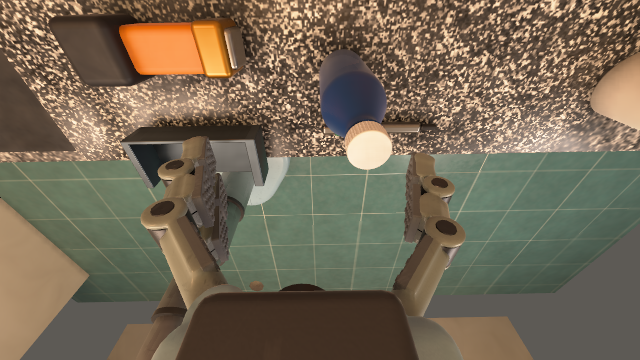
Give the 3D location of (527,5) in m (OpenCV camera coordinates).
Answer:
(0.261, -0.219, 0.289)

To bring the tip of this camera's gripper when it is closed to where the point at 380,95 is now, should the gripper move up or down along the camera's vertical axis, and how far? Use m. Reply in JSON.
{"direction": "up", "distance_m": 0.066}

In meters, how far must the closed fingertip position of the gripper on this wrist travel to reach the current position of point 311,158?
1.341

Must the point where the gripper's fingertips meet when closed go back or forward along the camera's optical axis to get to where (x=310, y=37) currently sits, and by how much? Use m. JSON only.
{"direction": "forward", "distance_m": 0.161}

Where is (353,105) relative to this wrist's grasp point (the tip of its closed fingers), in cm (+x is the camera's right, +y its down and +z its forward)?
(3.1, -5.2, 4.2)

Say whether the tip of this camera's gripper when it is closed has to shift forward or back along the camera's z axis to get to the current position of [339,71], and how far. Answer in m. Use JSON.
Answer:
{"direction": "forward", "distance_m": 0.078}

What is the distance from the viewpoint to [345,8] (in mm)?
289

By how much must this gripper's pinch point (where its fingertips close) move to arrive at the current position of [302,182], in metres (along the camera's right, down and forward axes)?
(-0.117, 0.026, 1.452)

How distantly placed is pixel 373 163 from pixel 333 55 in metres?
0.195

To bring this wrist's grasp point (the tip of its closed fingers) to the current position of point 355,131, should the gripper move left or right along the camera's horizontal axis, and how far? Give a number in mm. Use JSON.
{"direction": "right", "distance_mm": 28}

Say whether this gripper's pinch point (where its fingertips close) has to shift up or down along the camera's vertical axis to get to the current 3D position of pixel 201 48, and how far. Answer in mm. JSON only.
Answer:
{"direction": "up", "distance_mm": 140}

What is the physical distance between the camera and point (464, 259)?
218.9cm

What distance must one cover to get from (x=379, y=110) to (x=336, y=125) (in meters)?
0.038

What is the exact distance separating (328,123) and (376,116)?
0.053m

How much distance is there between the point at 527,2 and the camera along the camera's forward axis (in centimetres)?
28.7

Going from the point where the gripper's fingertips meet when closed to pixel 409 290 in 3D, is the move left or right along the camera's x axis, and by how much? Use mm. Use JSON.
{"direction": "right", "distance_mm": 33}

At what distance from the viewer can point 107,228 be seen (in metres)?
1.857

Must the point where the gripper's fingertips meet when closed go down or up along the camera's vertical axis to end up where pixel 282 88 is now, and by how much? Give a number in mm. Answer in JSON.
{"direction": "up", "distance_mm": 129}

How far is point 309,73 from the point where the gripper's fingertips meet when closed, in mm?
239

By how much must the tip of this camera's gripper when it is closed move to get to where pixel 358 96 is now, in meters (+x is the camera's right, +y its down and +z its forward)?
(0.036, -0.061, 0.046)
